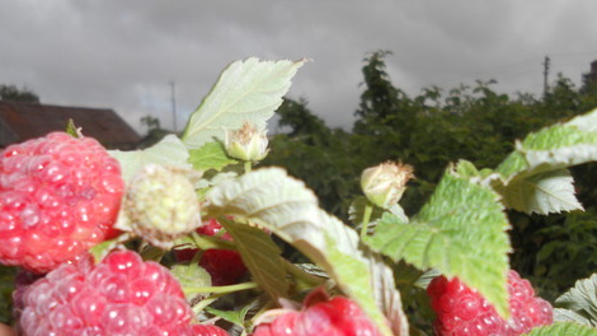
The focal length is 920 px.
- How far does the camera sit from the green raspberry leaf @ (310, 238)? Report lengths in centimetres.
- Estimated at 14.2cm.
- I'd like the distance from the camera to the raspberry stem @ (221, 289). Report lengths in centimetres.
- Looks like 17.4cm.
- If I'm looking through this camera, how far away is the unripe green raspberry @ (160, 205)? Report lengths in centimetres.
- About 15.1cm from the camera.
